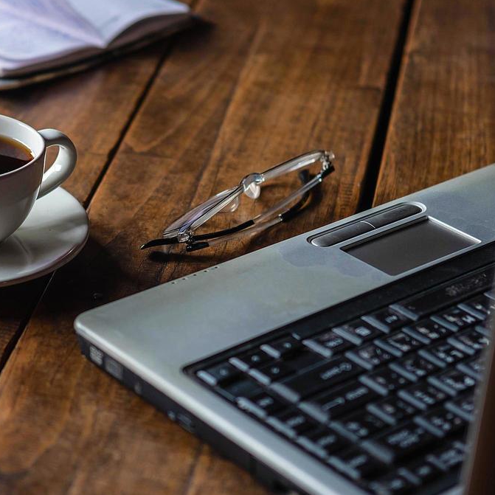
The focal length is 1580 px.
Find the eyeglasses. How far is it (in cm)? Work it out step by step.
Position in the image: (251, 192)
Opposite edges: (142, 248), (333, 164)
Size in the image = √((333 - 142)² + (248 - 164)²) = 209 px
Real size ≈ 12.2 cm
Distance = focal length × real size / size in the image = 1580 × 12.2 / 209 = 92.2 cm
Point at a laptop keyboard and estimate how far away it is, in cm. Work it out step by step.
Position in the image: (373, 388)
Opposite edges: (212, 390), (482, 371)
Size in the image = √((482 - 212)² + (390 - 371)²) = 271 px
Real size ≈ 12.4 cm
Distance = focal length × real size / size in the image = 1580 × 12.4 / 271 = 72.3 cm
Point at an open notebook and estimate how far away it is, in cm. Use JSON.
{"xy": [0, 4], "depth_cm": 117.1}
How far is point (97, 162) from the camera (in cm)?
98.6
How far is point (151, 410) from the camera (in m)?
0.763
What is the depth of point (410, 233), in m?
0.861
